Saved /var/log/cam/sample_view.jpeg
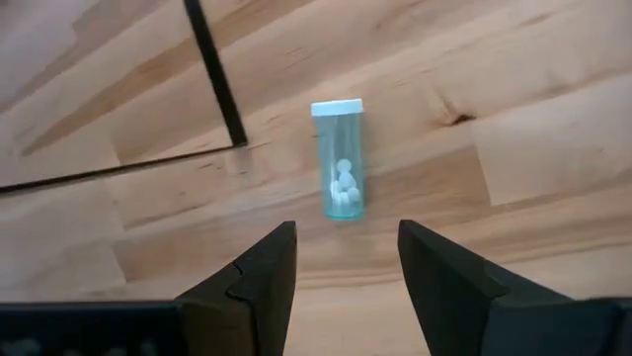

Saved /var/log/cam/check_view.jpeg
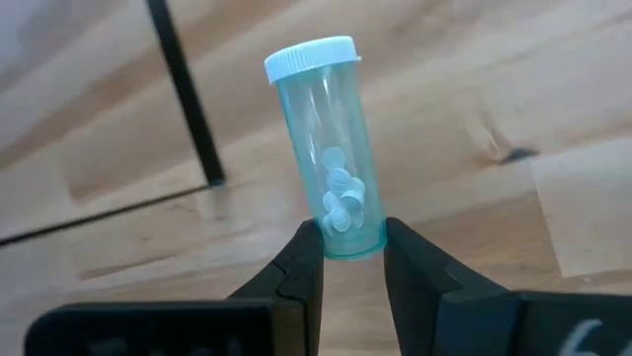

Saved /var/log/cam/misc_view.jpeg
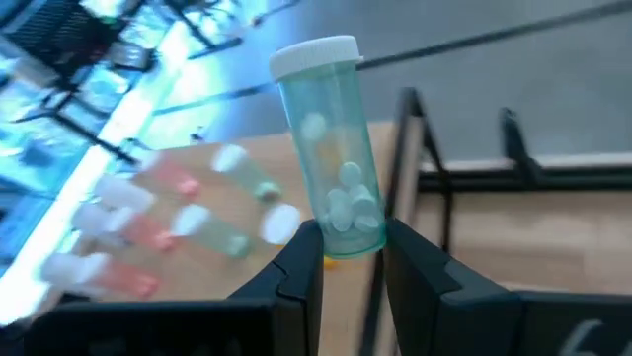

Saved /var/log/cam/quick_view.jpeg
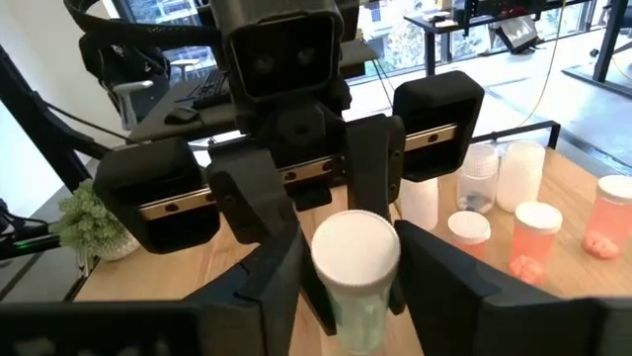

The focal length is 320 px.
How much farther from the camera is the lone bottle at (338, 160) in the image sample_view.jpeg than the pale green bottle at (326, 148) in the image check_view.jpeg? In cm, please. 8.8 centimetres.
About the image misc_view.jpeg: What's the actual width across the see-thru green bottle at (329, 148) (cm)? 2.3 centimetres.
